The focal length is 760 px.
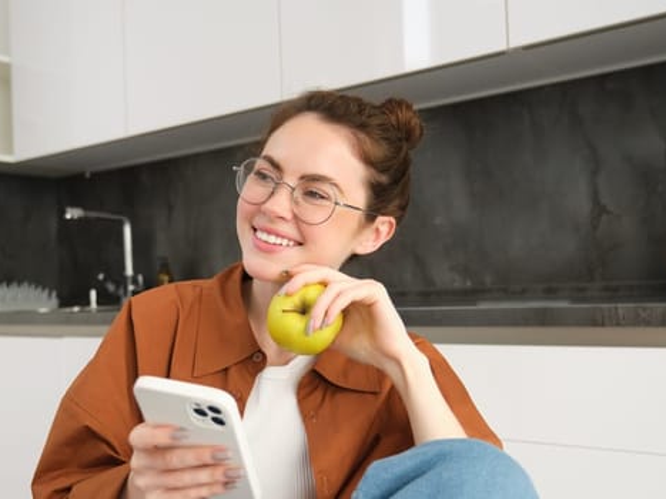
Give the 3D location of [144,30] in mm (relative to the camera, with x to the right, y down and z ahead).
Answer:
(-604, -702, 2384)

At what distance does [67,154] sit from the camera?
2697 millimetres

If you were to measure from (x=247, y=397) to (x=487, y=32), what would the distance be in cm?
115

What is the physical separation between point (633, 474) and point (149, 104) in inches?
67.7

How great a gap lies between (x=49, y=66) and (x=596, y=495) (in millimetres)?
2195

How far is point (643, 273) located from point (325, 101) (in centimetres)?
125

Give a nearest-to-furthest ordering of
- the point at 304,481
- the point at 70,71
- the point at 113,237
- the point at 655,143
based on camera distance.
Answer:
the point at 304,481
the point at 655,143
the point at 70,71
the point at 113,237

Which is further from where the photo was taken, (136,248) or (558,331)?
(136,248)

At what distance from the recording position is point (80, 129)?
2554 mm

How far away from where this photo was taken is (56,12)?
2.60 metres

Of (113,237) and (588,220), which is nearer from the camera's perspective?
(588,220)

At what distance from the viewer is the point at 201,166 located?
9.12ft

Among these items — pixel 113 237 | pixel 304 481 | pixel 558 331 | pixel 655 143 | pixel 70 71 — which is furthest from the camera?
pixel 113 237

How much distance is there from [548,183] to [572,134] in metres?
0.14

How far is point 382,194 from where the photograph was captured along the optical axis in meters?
1.12

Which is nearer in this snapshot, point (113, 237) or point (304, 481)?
point (304, 481)

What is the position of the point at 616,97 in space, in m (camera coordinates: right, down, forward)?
(0.74, -0.40, 2.05)

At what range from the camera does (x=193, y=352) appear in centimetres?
106

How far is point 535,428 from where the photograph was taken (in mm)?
1544

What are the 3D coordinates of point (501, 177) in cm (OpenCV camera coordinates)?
(48, -21, 220)

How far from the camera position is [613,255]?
2053 millimetres

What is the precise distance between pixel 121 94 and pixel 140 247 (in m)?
0.72

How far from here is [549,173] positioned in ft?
6.98
